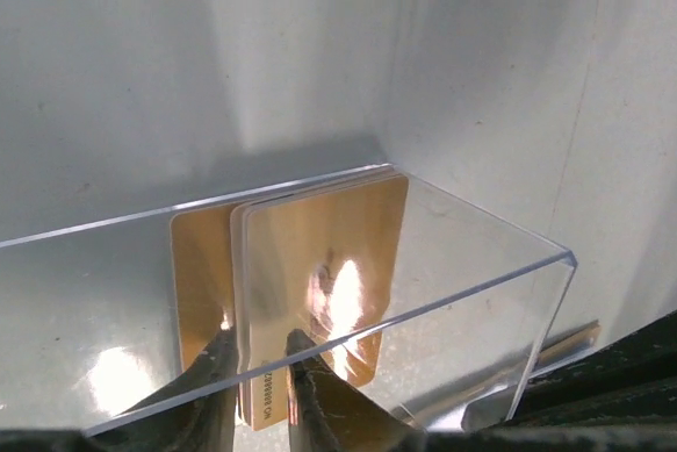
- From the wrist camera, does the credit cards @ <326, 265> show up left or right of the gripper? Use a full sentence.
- From the hand's current position, the credit cards @ <326, 265> is to the right.
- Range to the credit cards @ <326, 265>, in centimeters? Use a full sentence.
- Relative to the camera, the credit cards @ <326, 265> sits at a depth of 15.4 cm.
